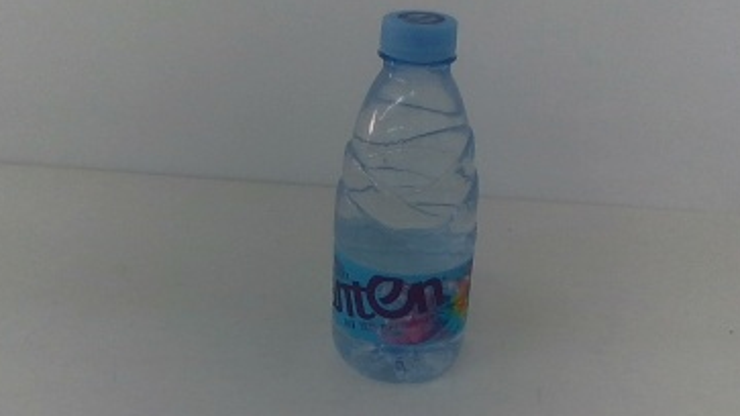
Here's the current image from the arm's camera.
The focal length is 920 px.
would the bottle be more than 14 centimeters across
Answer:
no
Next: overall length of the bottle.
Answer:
about 16.5 centimeters
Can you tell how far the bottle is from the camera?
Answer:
about 39.2 centimeters
